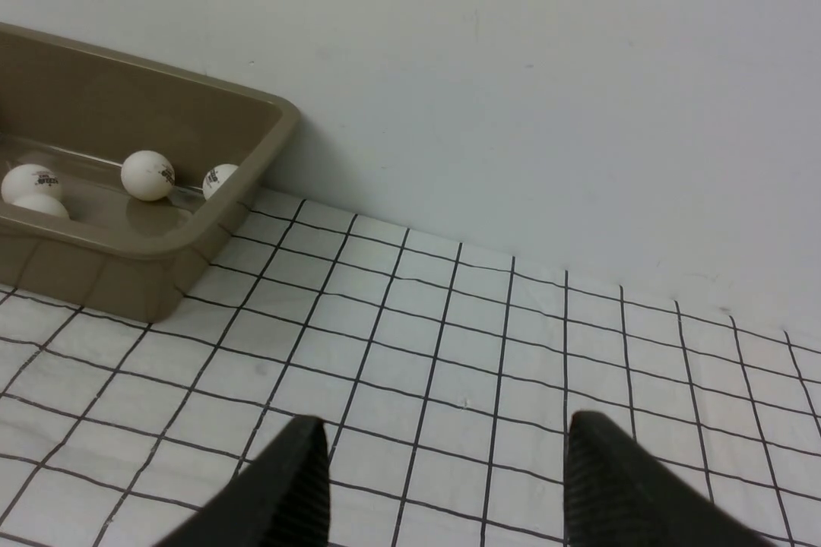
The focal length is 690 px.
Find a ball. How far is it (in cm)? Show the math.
Pixel: (147, 169)
Opposite edges: (147, 150), (147, 200)
Apparent size = 200 - 150 = 50 px
Physical size ~ 3.9 cm
Distance from the camera = focal length * physical size / apparent size = 690 * 3.9 / 50 = 53.8 cm
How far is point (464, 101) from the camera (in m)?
0.527
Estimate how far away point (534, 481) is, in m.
0.423
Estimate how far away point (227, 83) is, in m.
0.551
